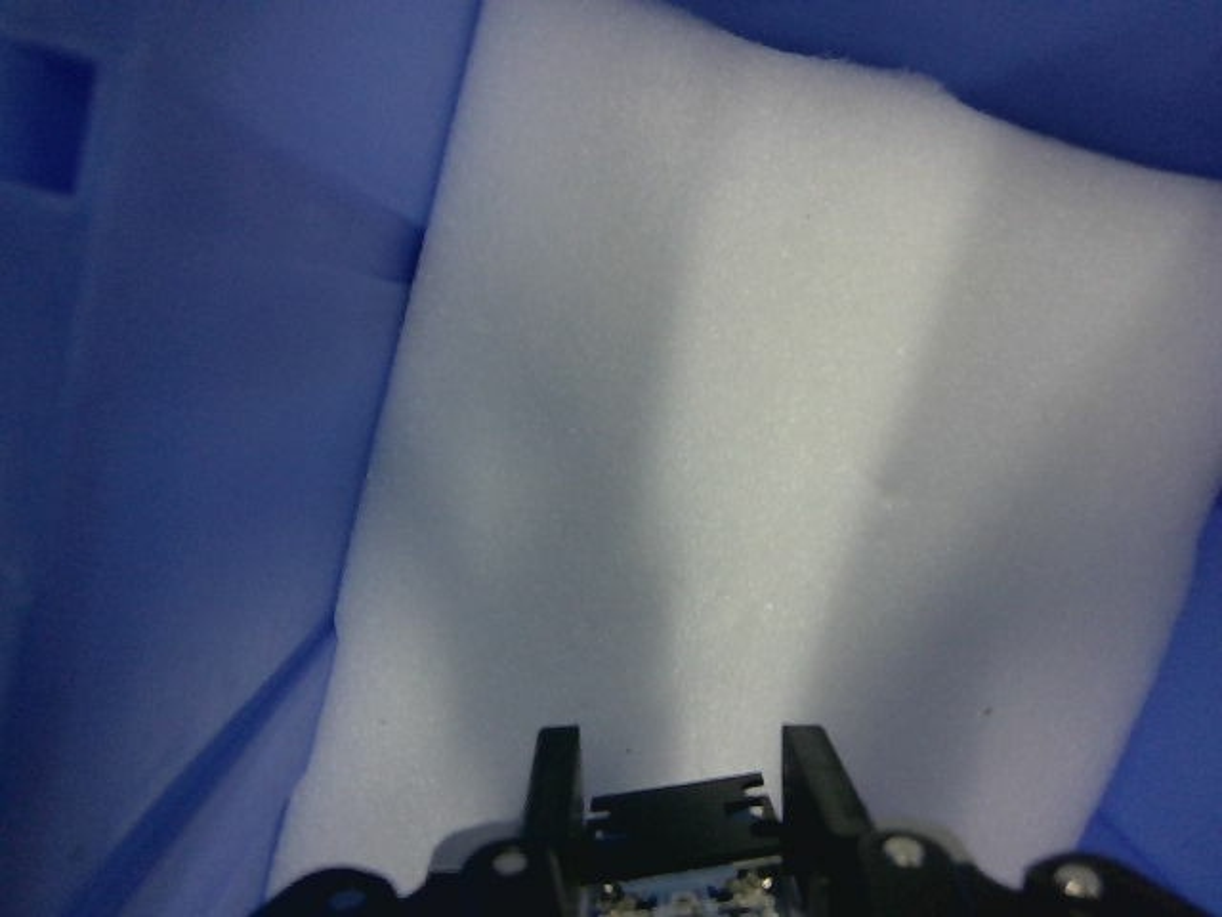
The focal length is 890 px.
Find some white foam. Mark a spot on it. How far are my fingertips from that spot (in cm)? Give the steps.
Where the fingertips would meet: at (680, 780), depth ≈ 16.0 cm
White foam: at (804, 405), depth ≈ 18.1 cm
Forward = object depth - fingertip depth = 18.1 - 16.0 = 2.1 cm
Right of the fingertips ≈ 2.7 cm
Down from the fingertips ≈ -6.9 cm
Distance = √(forward² + right² + down²) = √(2.1² + 2.7² + (-6.9)²) = 7.7 cm
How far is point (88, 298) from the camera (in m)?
0.069
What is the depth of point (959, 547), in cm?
18.7
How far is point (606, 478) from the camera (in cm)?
18.2
